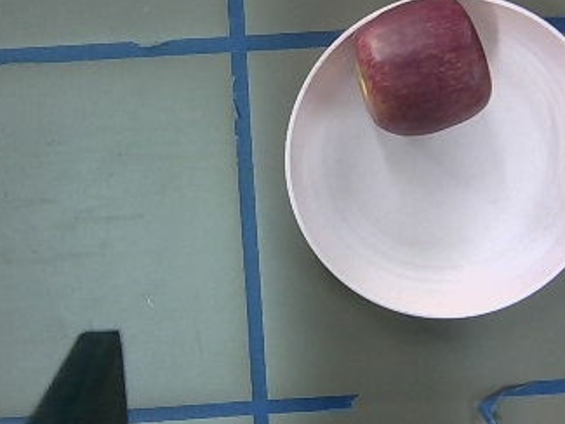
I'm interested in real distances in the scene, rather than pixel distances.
Give me the direct distance from the spot at <456, 103> to the spot at <119, 53>.
Answer:
20.8 cm
Estimate the distance between the camera and the spot at <119, 53>.
Answer:
49.6 cm
Along the viewing direction, how far away is the spot at <53, 37>?
Answer:
49.4 cm
